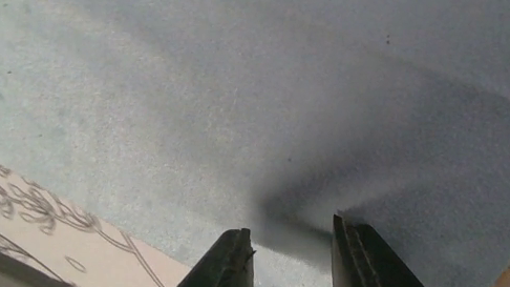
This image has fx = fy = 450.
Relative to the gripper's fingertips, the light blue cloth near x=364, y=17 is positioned 0.010 metres to the right, 0.051 metres up and 0.001 metres forward.
